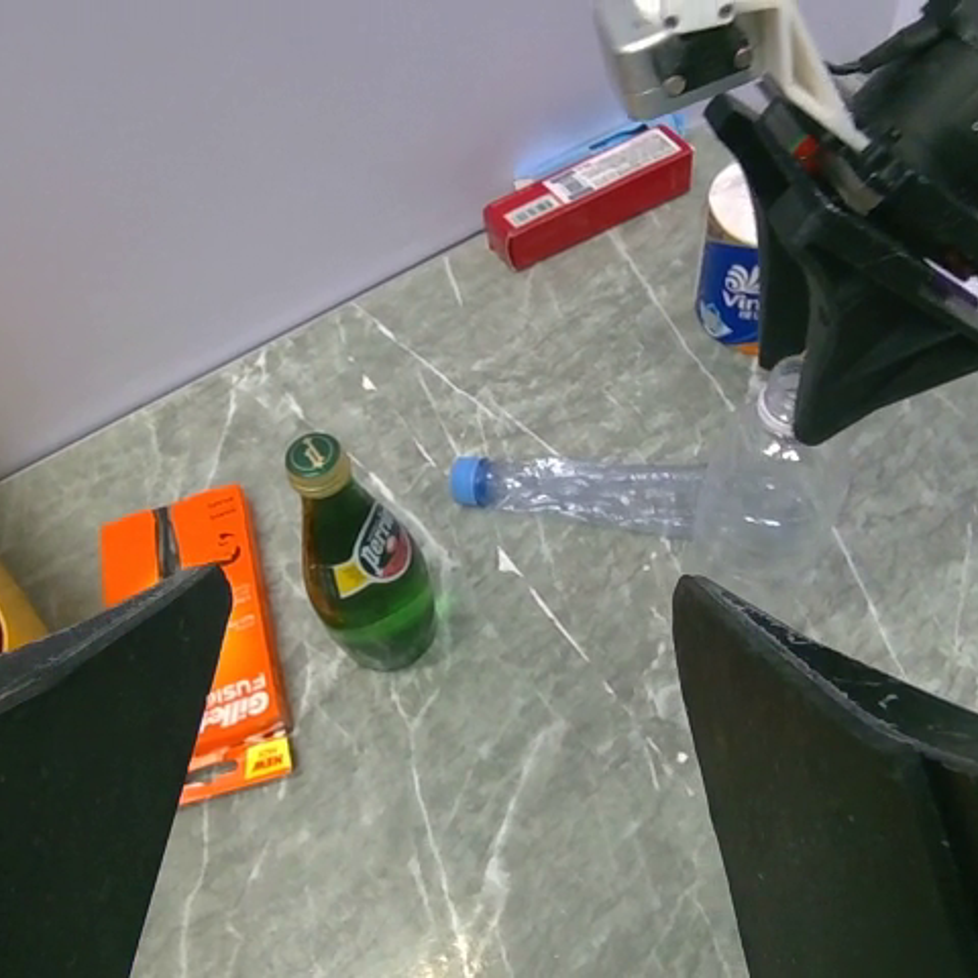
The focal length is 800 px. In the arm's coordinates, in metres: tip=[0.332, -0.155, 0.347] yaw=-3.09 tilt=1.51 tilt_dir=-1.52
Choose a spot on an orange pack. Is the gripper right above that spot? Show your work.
Orange pack: pixel (251, 681)
Where the gripper would land: (533, 900)
Offset right in the image ≈ -0.163 m
Offset up in the image ≈ 0.115 m
Image right, in the arm's axes = (cos(yaw), sin(yaw)) = (cos(-3.09), sin(-3.09)) = (-0.999, -0.052)
Image up, in the arm's axes = (-sin(yaw), cos(yaw)) = (0.052, -0.999)
Move = offset right · image right + offset up · image up = -0.163 · (-0.999, -0.052) + 0.115 · (0.052, -0.999) = (0.169, -0.106) m
Target = tip + move = (0.332, -0.155) + (0.169, -0.106) = (0.501, -0.261) m
Distance to move = √(0.169² + (-0.106)²) = 0.199 m
Lined up (within 0.02 m)? 0.199 ≥ 0.02, so no
